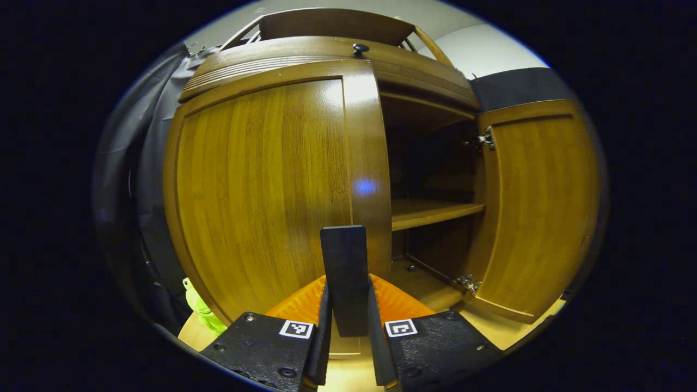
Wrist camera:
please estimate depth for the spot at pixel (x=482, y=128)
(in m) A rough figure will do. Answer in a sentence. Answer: The spot at pixel (x=482, y=128) is at a depth of 0.25m.
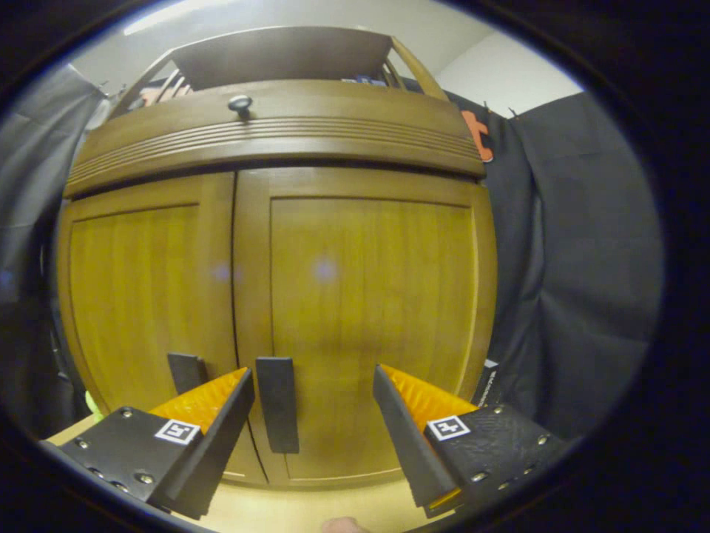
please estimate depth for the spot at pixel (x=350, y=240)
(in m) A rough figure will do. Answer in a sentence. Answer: The spot at pixel (x=350, y=240) is at a depth of 0.21m.
